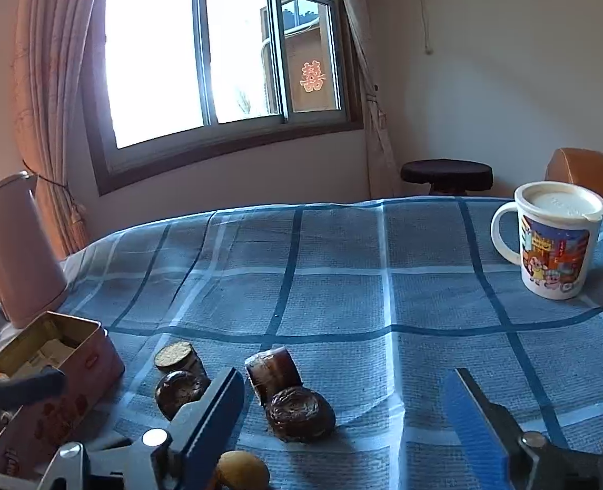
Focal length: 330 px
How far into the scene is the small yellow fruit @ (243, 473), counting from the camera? about 131 mm
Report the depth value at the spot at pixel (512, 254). about 298 mm
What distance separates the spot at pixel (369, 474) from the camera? about 135 mm
